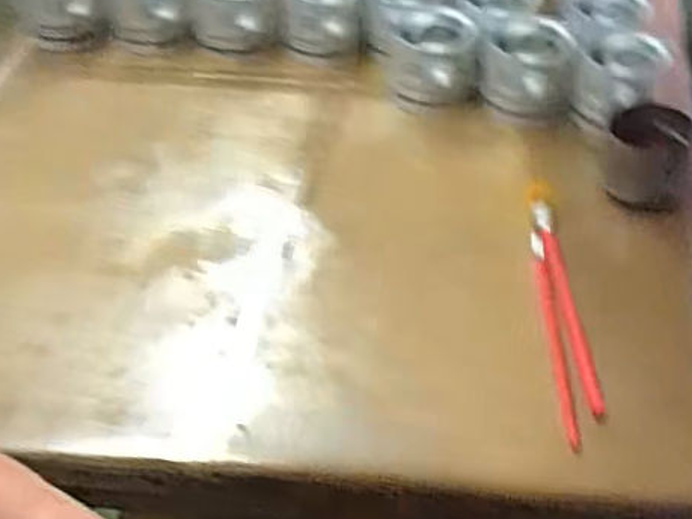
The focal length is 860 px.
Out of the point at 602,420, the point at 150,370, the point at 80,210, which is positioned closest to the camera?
the point at 602,420

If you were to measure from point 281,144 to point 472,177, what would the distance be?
9.67 inches

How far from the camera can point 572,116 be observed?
1.00 meters

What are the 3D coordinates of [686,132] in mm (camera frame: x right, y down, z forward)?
(371, -139, 887)

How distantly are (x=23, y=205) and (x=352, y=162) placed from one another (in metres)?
0.36

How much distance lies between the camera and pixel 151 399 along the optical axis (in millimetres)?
783

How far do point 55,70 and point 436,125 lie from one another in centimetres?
53.7

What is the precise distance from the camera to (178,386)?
2.586 feet

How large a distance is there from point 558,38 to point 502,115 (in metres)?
0.12

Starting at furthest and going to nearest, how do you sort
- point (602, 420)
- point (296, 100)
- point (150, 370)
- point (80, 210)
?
1. point (296, 100)
2. point (80, 210)
3. point (150, 370)
4. point (602, 420)

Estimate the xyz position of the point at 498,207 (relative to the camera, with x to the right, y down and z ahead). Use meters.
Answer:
(0.169, -0.058, 0.938)

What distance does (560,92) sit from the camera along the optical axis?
1000mm

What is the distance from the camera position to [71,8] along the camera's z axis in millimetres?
1238

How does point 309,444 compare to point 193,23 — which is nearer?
point 309,444

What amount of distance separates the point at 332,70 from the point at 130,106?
0.858 feet

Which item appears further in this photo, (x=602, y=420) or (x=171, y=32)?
(x=171, y=32)

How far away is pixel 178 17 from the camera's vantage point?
47.38 inches

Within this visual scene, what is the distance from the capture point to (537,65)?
3.305ft

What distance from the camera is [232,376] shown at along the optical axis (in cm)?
79.4

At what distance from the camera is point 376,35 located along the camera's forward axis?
1.09m

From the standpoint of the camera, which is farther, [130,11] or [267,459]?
[130,11]

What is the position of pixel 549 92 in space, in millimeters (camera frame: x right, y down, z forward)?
(246, -202, 1007)

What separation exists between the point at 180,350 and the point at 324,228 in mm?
201
